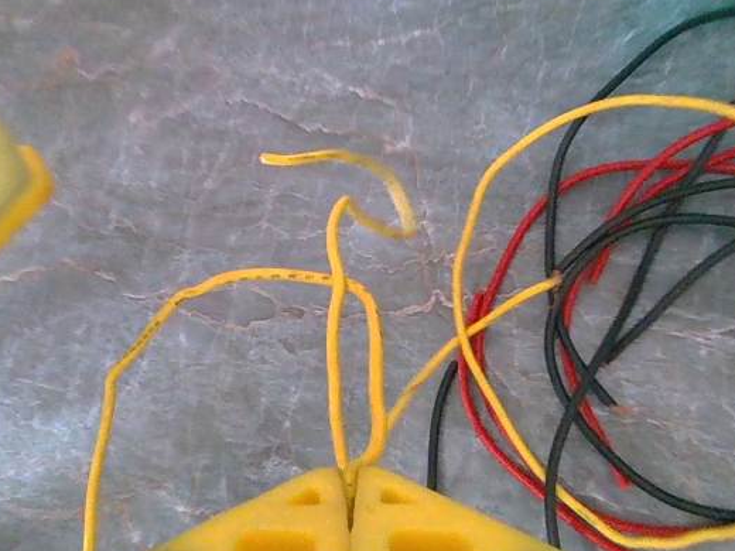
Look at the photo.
> What's the depth to the spot at pixel 308,452 (inches)? Leave out the unit.
8.2
> Looking at this photo, what's the depth of the spot at pixel 240,209 (inches)? Leave out the unit.
9.8
> Depth ordering question: the spot at pixel 57,95 in front of the spot at pixel 659,486 relative to the camera? (Y/N)
N
> I'd like to know which is nearer the camera: the spot at pixel 574,141 or the spot at pixel 615,461.
spot at pixel 615,461
> At what distance from the camera does the spot at pixel 212,387 appear (inches)? Leave out the unit.
9.0
